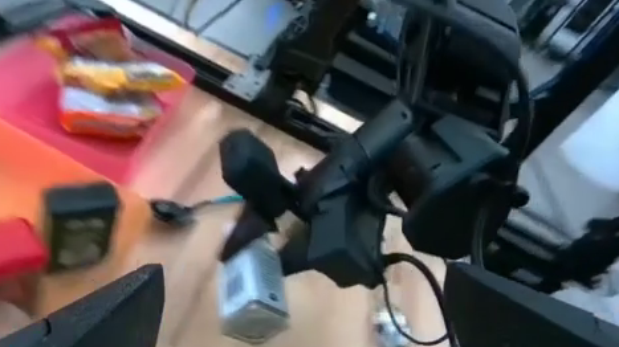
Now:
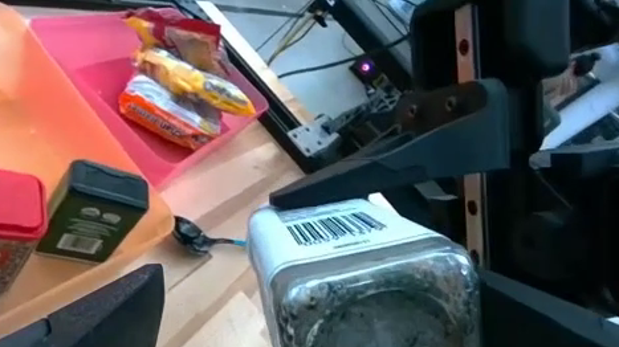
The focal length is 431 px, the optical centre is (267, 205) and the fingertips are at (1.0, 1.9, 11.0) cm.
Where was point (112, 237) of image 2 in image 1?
[102, 239]
